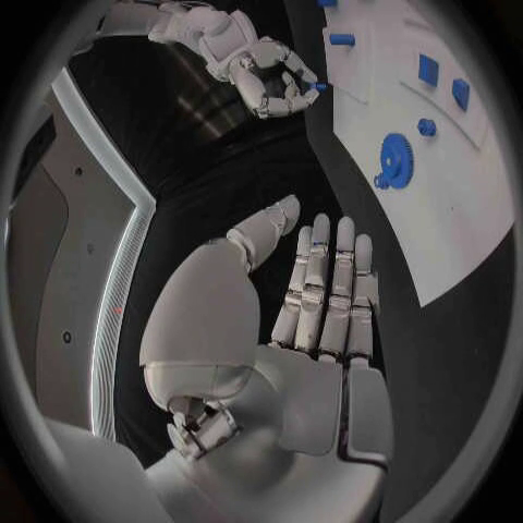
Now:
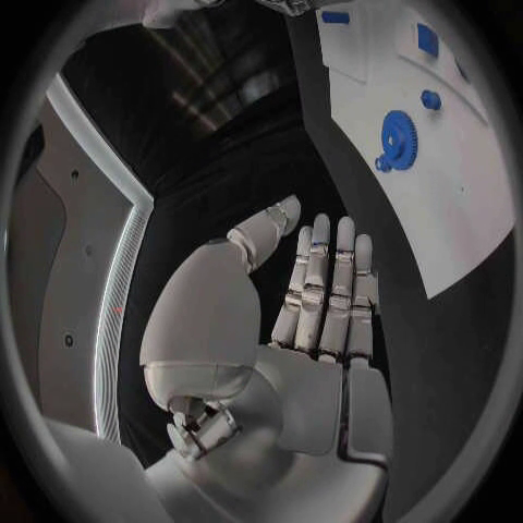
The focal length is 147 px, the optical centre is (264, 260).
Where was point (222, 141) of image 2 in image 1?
[226, 147]
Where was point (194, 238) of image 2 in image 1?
[196, 242]
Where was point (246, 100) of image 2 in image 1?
[251, 109]
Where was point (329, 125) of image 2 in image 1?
[331, 139]
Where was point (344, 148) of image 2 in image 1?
[345, 162]
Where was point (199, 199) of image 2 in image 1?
[202, 204]
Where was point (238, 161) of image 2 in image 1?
[241, 168]
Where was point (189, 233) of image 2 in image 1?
[191, 237]
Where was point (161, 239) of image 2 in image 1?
[163, 241]
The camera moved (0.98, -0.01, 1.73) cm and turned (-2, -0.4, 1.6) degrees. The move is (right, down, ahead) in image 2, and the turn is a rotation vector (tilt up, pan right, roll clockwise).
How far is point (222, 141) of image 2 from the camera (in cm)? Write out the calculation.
Same point in image 1: (226, 147)
Lens distortion: too large to triangulate
Depth ≈ 110.2 cm
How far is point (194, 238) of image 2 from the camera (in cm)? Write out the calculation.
Same point in image 1: (196, 242)
Lens distortion: small
Without the rotation = (196, 242) rotated by (2, 0.4, -1.6) degrees = (196, 239)
Parallax in x = 196 − 194 = 2 px, too small to triangulate
Depth ≈ 89.6 cm
